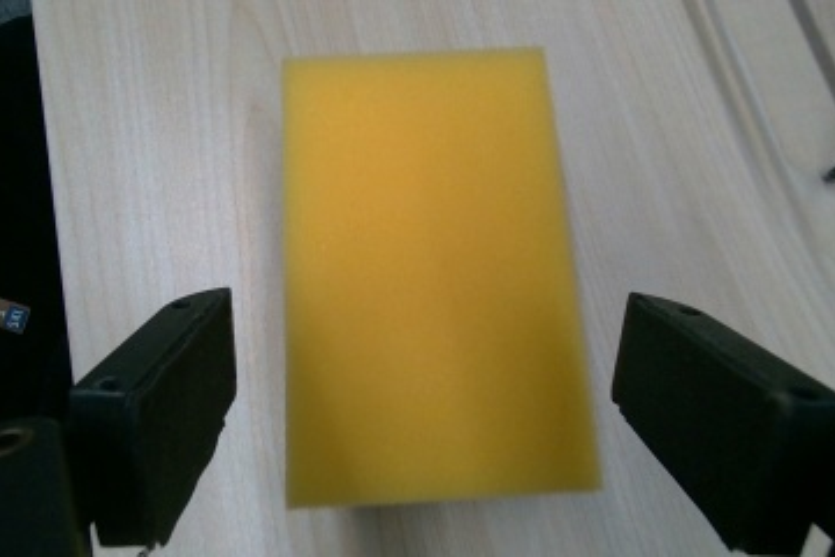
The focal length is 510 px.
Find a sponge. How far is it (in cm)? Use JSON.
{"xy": [439, 404], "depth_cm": 11.4}
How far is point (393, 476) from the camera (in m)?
0.11
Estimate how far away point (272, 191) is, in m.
0.16
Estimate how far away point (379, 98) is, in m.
0.13
